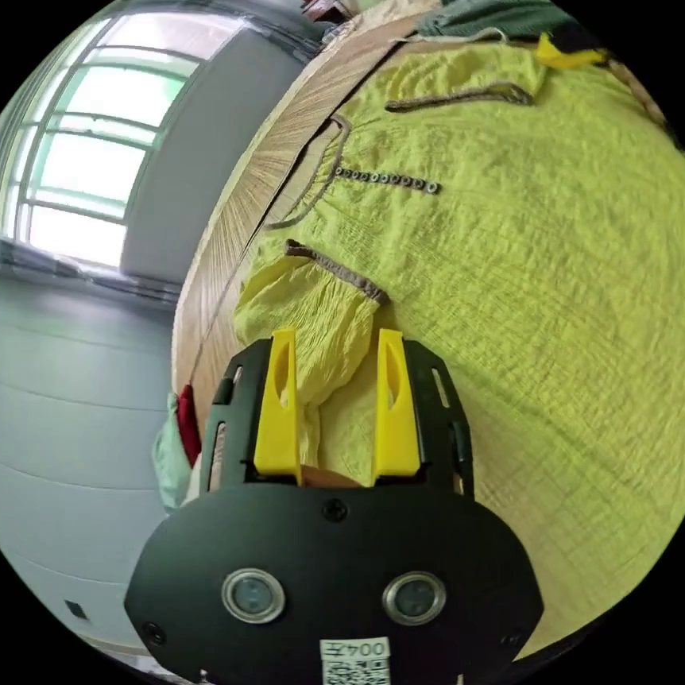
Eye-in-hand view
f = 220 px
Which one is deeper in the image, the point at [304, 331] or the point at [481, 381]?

point at [304, 331]

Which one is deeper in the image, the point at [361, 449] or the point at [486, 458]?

point at [361, 449]

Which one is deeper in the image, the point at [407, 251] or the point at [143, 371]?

point at [143, 371]

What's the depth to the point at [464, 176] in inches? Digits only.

6.3

